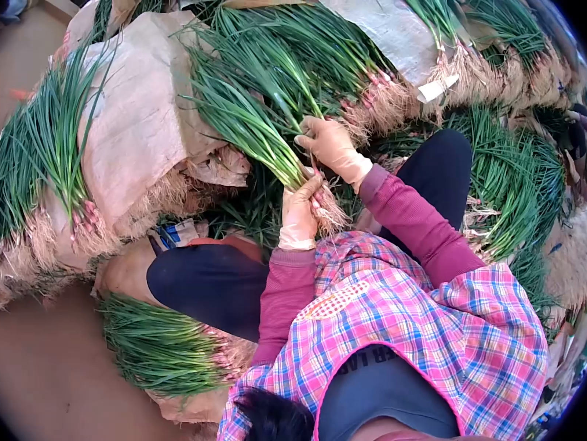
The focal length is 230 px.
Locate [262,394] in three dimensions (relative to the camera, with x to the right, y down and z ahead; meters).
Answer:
(-0.033, 0.205, 0.206)

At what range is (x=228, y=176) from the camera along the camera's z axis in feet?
1.85

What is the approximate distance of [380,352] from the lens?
0.21 meters

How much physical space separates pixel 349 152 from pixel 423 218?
16.7cm

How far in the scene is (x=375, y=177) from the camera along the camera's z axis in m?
0.35

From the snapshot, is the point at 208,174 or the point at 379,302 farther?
the point at 208,174

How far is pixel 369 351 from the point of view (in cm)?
22.2

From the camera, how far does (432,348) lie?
17.9cm

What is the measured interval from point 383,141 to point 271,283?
56.1cm

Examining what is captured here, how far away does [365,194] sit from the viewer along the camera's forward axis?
0.37 meters

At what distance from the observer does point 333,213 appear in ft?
1.36

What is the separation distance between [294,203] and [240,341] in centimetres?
48.2

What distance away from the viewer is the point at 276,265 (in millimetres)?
383

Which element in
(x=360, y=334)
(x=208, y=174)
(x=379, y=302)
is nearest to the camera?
(x=360, y=334)

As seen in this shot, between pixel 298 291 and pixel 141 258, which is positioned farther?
pixel 141 258

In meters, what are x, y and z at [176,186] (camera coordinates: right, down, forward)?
(-0.260, -0.074, 0.450)

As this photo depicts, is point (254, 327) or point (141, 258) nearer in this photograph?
point (254, 327)

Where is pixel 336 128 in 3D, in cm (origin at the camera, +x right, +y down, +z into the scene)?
(7.6, -15.6, 35.9)

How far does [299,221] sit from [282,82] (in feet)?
1.10

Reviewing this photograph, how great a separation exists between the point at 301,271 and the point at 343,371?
191 millimetres

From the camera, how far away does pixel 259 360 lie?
0.32 metres

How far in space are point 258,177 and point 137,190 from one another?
1.026 feet

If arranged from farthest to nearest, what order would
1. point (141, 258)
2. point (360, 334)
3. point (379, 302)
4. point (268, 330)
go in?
point (141, 258)
point (268, 330)
point (379, 302)
point (360, 334)
